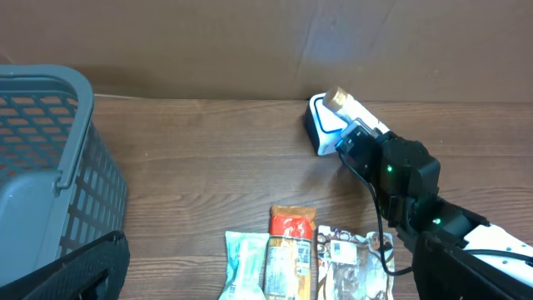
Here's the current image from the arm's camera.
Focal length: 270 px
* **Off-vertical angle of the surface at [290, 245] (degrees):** 86
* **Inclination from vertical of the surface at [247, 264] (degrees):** 87
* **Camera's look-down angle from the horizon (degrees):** 61
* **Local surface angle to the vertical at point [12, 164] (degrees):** 3
